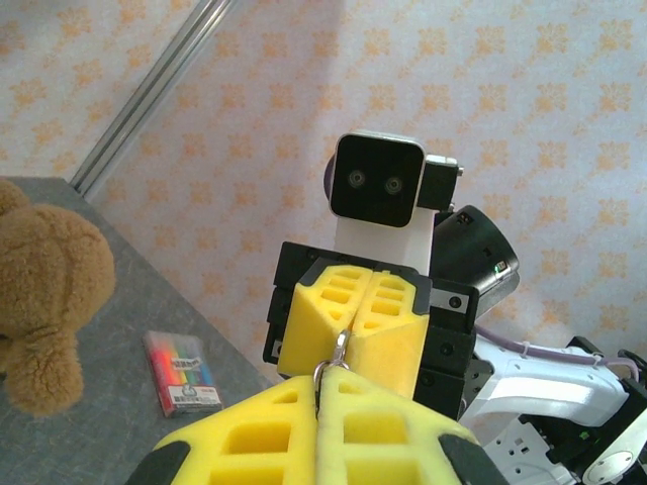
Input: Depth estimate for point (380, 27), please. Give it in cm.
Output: Roughly 70.0 centimeters.
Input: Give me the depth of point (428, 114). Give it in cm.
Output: Roughly 70.8 centimeters.
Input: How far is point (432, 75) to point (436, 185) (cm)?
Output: Roughly 59.0 centimeters.
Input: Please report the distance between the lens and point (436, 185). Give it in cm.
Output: Roughly 19.1 centimeters.
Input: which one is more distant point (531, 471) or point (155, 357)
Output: Point (155, 357).
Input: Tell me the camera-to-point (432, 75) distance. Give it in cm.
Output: Roughly 69.7 centimeters.
